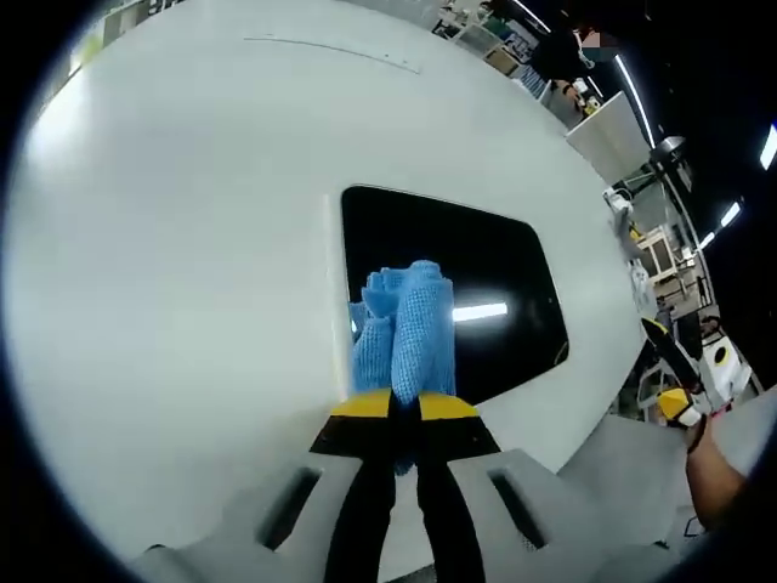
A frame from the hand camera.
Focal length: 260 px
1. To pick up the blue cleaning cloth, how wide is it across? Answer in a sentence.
The blue cleaning cloth measures 51 mm across.
